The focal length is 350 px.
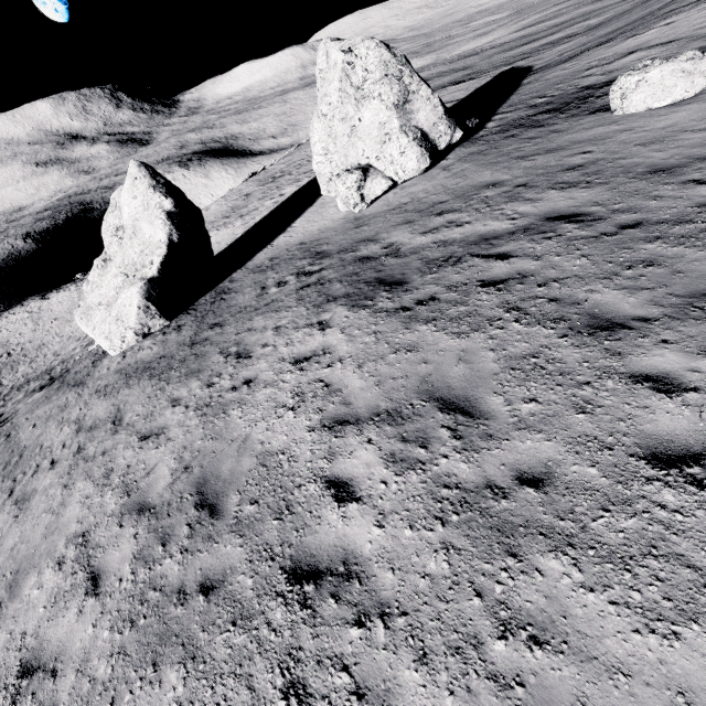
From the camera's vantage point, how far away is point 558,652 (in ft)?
9.37

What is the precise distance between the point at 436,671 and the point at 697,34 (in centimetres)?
2625

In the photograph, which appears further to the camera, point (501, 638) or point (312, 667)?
point (312, 667)

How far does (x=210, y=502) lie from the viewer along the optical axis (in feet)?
18.3

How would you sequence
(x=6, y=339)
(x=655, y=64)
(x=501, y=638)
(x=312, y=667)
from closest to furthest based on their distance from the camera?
(x=501, y=638)
(x=312, y=667)
(x=655, y=64)
(x=6, y=339)

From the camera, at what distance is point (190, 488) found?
603 cm

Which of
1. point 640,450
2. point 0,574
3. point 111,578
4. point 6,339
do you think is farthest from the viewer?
point 6,339

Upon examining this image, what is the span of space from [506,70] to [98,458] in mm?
47919

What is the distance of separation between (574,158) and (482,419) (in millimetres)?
9829

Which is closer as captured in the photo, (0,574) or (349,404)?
(349,404)

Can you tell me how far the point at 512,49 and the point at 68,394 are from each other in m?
72.7

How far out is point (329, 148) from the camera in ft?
49.7

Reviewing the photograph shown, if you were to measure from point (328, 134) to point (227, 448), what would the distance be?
13788 mm

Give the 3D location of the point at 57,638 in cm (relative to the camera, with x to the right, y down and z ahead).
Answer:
(-407, 393, 486)

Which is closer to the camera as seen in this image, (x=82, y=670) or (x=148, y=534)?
(x=82, y=670)

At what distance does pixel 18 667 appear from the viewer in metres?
4.82

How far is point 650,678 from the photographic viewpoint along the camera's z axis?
8.54 ft

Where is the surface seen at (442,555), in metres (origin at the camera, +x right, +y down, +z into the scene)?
(0.93, 2.09, 3.65)

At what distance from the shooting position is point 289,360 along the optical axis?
7.64 m

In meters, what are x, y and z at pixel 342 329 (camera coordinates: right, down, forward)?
(-0.22, -0.50, 7.48)

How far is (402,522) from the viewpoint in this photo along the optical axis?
4.04 metres

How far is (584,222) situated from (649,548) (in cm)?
660

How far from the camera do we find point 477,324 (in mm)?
6121
